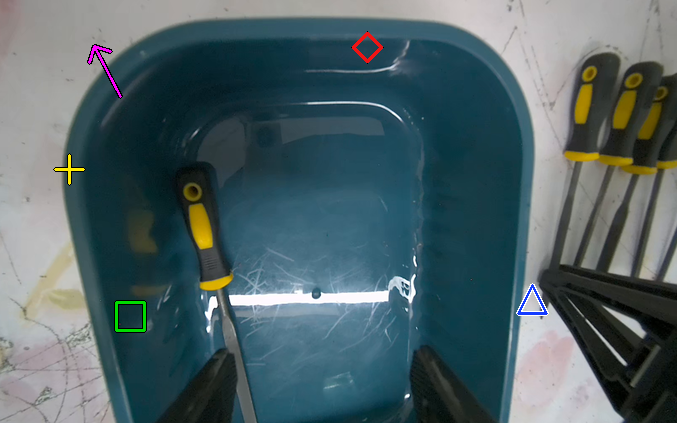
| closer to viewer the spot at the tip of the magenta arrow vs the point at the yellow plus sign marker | The point at the yellow plus sign marker. |
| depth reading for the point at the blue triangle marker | 228 mm. |
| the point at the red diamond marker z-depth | 98 mm. |
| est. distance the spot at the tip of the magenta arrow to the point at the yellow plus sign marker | 83 mm. |
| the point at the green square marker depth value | 102 mm. |
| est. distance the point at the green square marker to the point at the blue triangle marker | 262 mm. |
